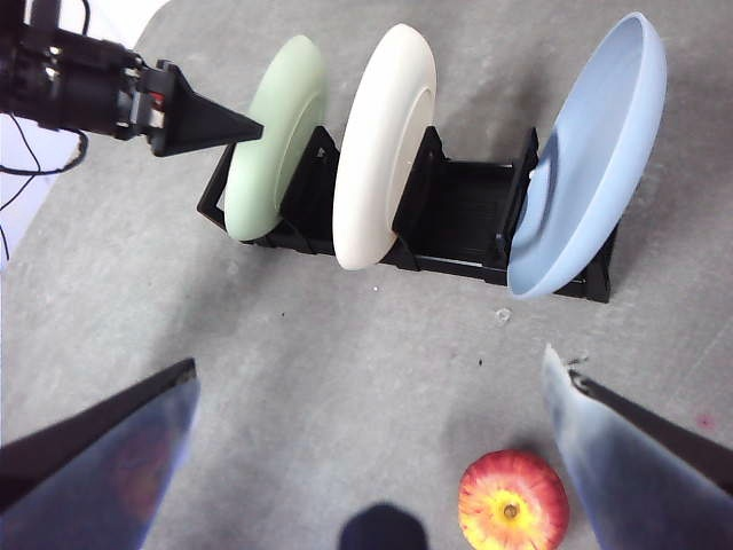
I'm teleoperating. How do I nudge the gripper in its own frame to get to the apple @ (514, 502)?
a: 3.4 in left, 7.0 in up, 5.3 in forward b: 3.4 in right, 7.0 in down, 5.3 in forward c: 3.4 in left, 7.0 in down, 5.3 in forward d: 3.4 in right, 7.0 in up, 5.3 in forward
b
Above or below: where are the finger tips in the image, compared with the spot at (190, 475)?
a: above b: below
a
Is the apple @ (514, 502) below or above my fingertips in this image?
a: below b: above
a
